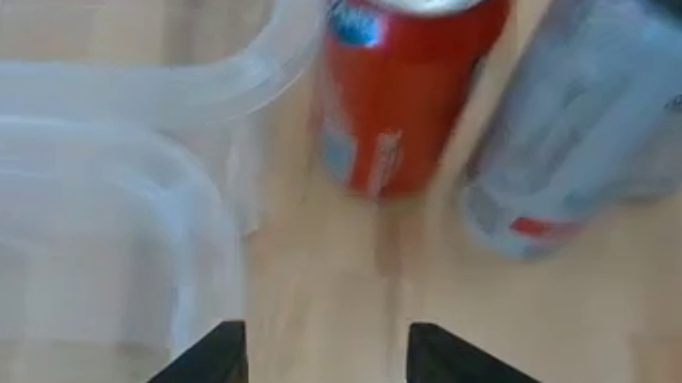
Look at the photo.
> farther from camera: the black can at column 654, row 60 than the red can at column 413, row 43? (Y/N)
N.
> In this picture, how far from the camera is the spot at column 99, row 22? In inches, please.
13.0 in.
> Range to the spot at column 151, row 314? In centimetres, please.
26.6 cm.
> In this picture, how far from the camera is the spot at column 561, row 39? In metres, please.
0.182 m.
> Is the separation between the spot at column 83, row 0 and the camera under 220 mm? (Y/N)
N.
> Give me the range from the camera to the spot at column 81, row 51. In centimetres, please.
32.1 cm.
